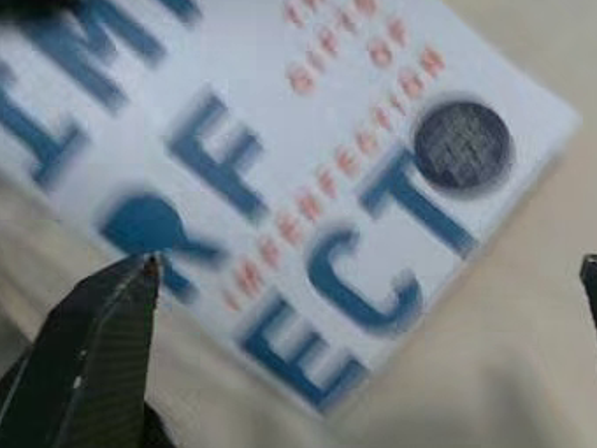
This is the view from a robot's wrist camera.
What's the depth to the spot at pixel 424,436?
235 mm
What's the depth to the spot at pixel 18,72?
235 mm
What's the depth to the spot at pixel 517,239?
266 mm
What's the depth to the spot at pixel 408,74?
239 mm
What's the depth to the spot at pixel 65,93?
237 mm
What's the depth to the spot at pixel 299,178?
242 mm
